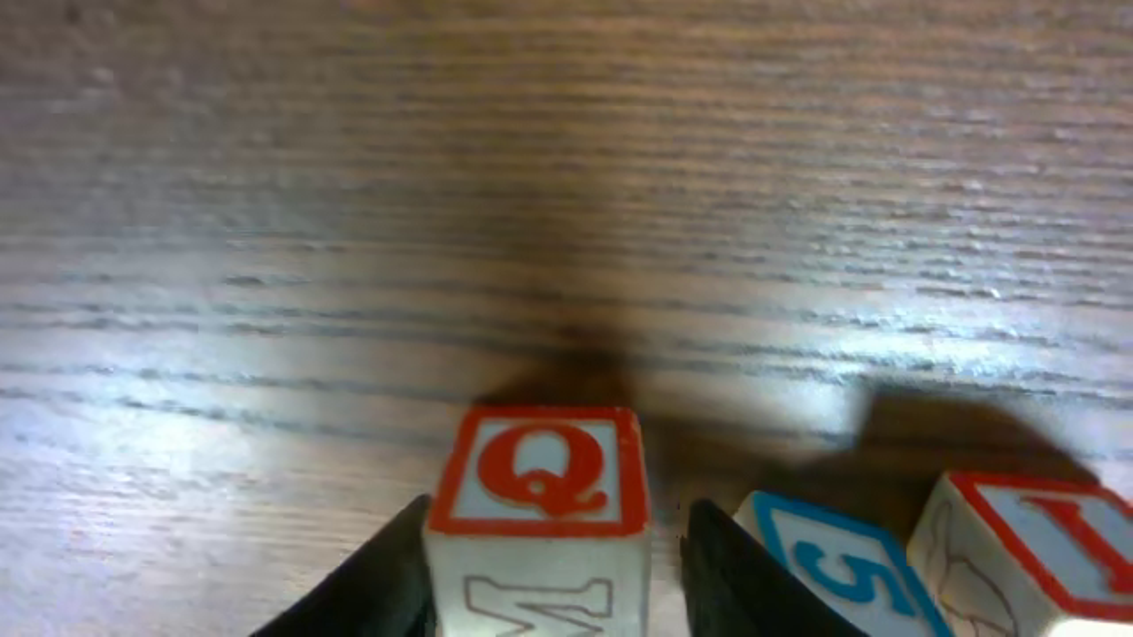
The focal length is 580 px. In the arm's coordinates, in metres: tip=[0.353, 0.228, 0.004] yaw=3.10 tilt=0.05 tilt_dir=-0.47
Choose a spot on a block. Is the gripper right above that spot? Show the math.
Block: pixel (535, 468)
Spot straight below the gripper: (563, 480)
Gap right in the picture: about -0.003 m
Gap up in the picture: about 0.019 m
Picture right, in the arm's axes = (cos(yaw), sin(yaw)) = (cos(3.10), sin(3.10)) = (-0.999, 0.042)
Picture up, in the arm's axes = (-sin(yaw), cos(yaw)) = (-0.042, -0.999)
Move = gap right * picture right + gap up * picture up = -0.003 * (-0.999, 0.042) + 0.019 * (-0.042, -0.999) = (0.002, -0.019) m
Goal = tip + move = (0.353, 0.228) + (0.002, -0.019) = (0.355, 0.209) m
Length of the move = sqrt(0.002^2 + (-0.019)^2) = 0.019 m
Lined up (within 0.02 m)? 0.019 < 0.02, so yes
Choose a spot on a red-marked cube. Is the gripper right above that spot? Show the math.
Red-marked cube: pixel (1045, 538)
Spot straight below the gripper: (563, 480)
Gap right in the picture: about 0.074 m
Gap up in the picture: about 0.004 m
Picture right, in the arm's axes = (cos(yaw), sin(yaw)) = (cos(3.10), sin(3.10)) = (-0.999, 0.042)
Picture up, in the arm's axes = (-sin(yaw), cos(yaw)) = (-0.042, -0.999)
Move = gap right * picture right + gap up * picture up = 0.074 * (-0.999, 0.042) + 0.004 * (-0.042, -0.999) = (-0.074, -0.001) m
Goal = tip + move = (0.353, 0.228) + (-0.074, -0.001) = (0.279, 0.227) m
Length of the move = sqrt((-0.074)^2 + (-0.001)^2) = 0.074 m
Lined up (within 0.02 m)? 0.074 >= 0.02, so no
